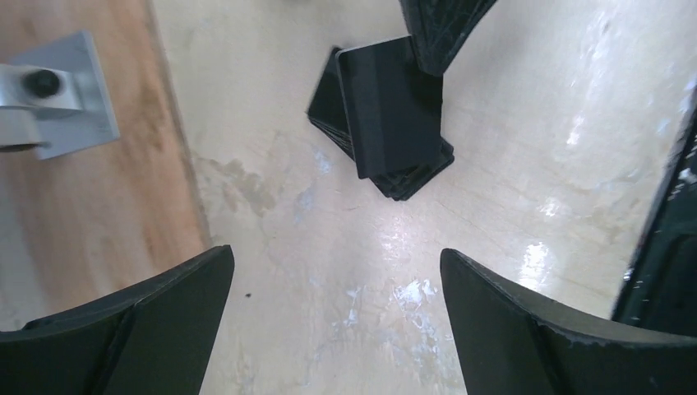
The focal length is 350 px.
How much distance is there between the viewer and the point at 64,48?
1.059ft

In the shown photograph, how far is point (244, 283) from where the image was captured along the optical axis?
0.34 m

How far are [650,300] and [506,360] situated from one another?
25.3 centimetres

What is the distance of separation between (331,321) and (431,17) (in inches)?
10.30

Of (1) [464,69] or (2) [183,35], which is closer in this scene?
(1) [464,69]

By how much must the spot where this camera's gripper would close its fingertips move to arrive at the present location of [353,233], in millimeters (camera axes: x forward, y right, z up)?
(157, 7, -4)

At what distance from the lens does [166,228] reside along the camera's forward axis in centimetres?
33.3

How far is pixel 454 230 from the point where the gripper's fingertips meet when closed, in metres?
0.16

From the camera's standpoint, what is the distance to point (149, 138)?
1.055 feet

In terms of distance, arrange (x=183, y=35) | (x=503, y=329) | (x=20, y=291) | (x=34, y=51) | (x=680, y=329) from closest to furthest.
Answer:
(x=503, y=329) → (x=680, y=329) → (x=183, y=35) → (x=34, y=51) → (x=20, y=291)

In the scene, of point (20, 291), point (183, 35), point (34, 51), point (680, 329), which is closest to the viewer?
point (680, 329)

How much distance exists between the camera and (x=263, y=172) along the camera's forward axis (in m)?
0.32

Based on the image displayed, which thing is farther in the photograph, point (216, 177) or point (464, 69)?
point (216, 177)

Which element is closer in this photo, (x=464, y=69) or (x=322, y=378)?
(x=464, y=69)

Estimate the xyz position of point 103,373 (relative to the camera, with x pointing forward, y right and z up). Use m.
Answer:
(0.070, -0.051, -0.035)

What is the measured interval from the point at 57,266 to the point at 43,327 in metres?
0.40

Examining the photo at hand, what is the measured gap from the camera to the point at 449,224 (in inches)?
11.26

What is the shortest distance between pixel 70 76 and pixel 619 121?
0.46m

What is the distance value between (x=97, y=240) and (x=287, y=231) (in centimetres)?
20.4

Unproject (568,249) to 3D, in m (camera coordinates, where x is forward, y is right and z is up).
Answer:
(0.269, 0.164, -0.038)

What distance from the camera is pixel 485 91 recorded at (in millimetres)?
264

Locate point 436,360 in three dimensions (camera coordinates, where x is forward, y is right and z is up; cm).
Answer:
(30.8, 7.2, -14.0)

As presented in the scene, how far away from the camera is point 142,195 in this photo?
13.12 inches

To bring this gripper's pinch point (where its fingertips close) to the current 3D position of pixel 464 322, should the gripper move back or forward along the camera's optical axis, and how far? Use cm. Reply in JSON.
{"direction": "back", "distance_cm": 3.3}

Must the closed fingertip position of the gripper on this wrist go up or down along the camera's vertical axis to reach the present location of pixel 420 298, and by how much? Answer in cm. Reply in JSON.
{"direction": "down", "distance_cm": 5.9}

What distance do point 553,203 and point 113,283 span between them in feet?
1.37

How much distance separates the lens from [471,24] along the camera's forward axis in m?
0.16
